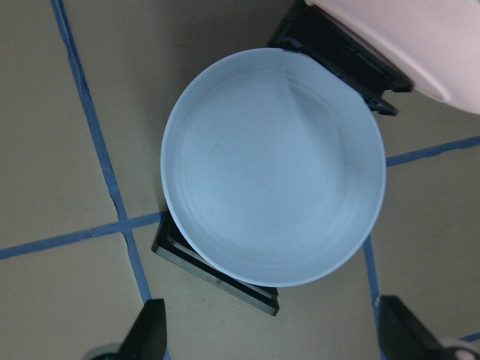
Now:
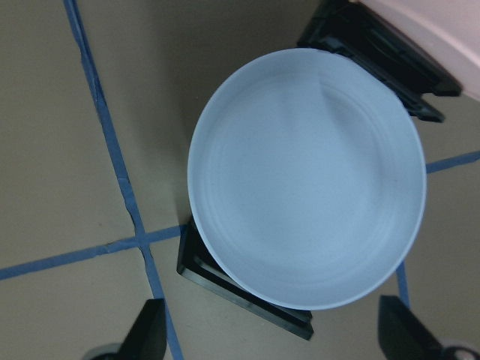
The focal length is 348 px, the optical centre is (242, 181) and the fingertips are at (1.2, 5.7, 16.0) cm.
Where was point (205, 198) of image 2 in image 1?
[179, 184]
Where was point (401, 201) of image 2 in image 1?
[364, 188]
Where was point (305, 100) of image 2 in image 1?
[274, 95]
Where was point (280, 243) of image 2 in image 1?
[251, 228]
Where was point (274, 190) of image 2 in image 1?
[244, 178]
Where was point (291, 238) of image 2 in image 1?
[262, 223]
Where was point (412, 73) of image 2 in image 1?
[367, 70]
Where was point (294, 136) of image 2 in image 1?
[264, 129]
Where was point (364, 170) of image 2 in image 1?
[330, 160]
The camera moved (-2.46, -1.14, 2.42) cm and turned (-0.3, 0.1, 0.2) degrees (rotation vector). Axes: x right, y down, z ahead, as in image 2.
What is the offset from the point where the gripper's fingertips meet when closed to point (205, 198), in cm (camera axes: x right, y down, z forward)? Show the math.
Match in image 1: (179, 184)
Lens distortion: small
Without the rotation = (179, 184) rotated by (0.3, -0.1, -0.2) degrees = (178, 182)
Shift in x = 178 - 205 = -27 px
Pixels from centre = 178 - 242 = -64 px
Depth = (focal length * move right - pixels from centre * move ahead) / shift = (348 * (-2.46) - (-64) * 2.42) / (-27) = (-856.08 - (-154.88)) / (-27) = -701.2 / (-27) = 26.0 cm
Right of the camera = (x - centre x) * depth / focal length = (205 - 242) * 26.0 / 348 = -2.8 cm
Down from the camera = (y - centre y) * depth / focal length = (198 - 181) * 26.0 / 348 = 1.3 cm
From the fingertips = (right, down, depth) - fingertips = (-2.8, 1.3, 26.0) - (1.2, 5.7, 16.0) = (-4.0, -4.4, 10.0) cm
Between the fingers? no
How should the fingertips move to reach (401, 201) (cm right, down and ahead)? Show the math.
Match in image 1: (364, 188)
Lens distortion: small
Without the rotation = (364, 188) rotated by (0.3, -0.1, -0.2) degrees = (363, 186)
Shift in x = 363 - 401 = -38 px
Pixels from centre = 363 - 242 = 121 px
Depth = (focal length * move right - pixels from centre * move ahead) / shift = (348 * (-2.46) - 121 * 2.42) / (-38) = (-856.08 - 292.82) / (-38) = -1148.9 / (-38) = 30.2 cm
Right of the camera = (x - centre x) * depth / focal length = (401 - 242) * 30.2 / 348 = 13.8 cm
Down from the camera = (y - centre y) * depth / focal length = (201 - 181) * 30.2 / 348 = 1.7 cm
From the fingertips = (right, down, depth) - fingertips = (13.8, 1.7, 30.2) - (1.2, 5.7, 16.0) = (12.6, -4.0, 14.2) cm
Between the fingers? no
